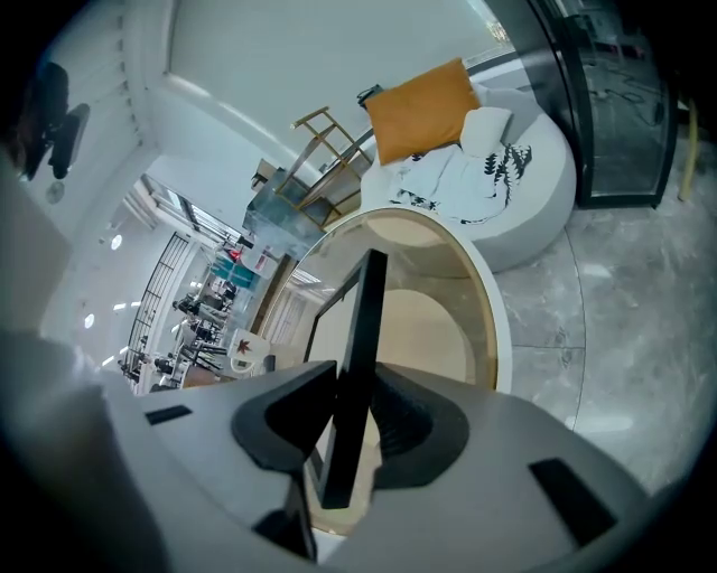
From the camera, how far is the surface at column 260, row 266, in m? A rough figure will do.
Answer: I'd estimate 1.98 m.
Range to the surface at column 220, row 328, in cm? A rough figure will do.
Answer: That's 399 cm.
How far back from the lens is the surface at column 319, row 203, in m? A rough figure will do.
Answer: 1.51 m or so.
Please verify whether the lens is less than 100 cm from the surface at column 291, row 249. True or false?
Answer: False.
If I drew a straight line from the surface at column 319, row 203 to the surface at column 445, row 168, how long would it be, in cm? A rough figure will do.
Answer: My estimate is 120 cm.
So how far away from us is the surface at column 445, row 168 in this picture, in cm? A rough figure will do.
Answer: 59 cm.
